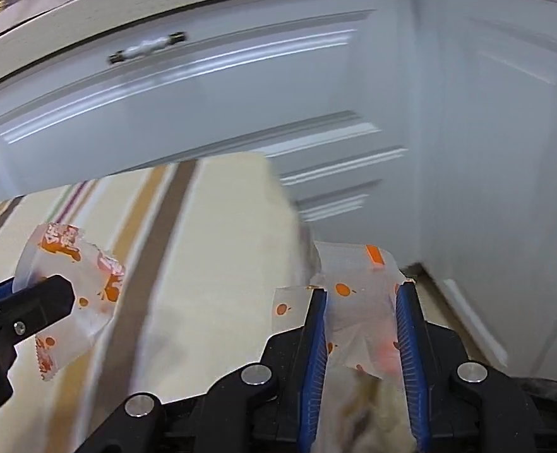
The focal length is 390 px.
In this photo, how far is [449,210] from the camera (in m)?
0.651

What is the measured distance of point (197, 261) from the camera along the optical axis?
28.3 centimetres

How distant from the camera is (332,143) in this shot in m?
0.651

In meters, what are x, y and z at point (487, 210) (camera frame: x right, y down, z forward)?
(0.310, -0.022, 0.520)

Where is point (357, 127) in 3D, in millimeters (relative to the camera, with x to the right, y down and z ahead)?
(132, -170, 642)

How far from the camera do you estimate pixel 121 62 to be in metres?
0.480

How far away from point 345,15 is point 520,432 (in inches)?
23.24

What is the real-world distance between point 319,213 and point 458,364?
663 millimetres

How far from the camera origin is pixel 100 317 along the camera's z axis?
16.8cm

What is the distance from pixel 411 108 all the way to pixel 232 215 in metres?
0.459

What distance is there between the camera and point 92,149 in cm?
56.7

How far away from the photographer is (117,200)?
387mm

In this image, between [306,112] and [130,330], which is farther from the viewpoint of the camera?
[306,112]

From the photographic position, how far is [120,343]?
0.233m

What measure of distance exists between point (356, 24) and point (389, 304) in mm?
532

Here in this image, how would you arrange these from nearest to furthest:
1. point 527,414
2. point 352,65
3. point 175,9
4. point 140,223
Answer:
point 527,414 → point 140,223 → point 175,9 → point 352,65

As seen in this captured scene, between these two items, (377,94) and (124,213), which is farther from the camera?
(377,94)

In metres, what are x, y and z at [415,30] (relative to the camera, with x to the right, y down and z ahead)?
(0.212, -0.322, 0.547)

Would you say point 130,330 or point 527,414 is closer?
point 527,414

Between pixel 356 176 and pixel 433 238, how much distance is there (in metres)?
0.222

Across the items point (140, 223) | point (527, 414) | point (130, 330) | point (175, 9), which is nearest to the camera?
point (527, 414)

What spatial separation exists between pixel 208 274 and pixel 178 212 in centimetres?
9.4

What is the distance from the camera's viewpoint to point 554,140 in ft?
1.089
